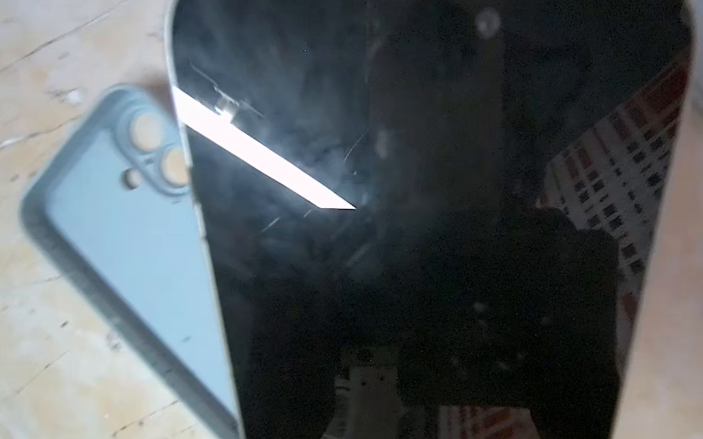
Quick one: depth of the point at x=302, y=210 (inches)?

The z-distance from the camera to the point at x=302, y=210 is 2.6 in.

Please verify whether the lens is less than 4 in from the point at x=688, y=390. (Y/N)

N

From the camera's viewpoint, is the point at x=642, y=423 closer in than the point at x=517, y=395? (Y/N)

N

